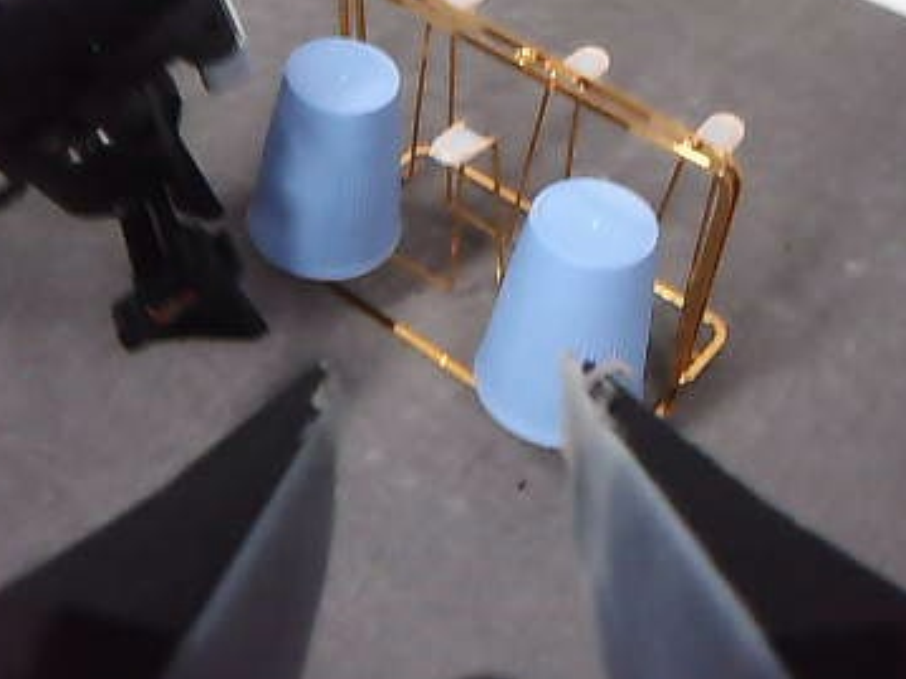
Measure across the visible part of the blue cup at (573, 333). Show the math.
Physical size ≈ 12.5 cm
Edge pixels: (534, 443), (625, 191)
Apparent size = √((625 - 534)² + (443 - 191)²) = 268 px
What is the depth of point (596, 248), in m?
0.47
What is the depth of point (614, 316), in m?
0.48
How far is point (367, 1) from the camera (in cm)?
82.1
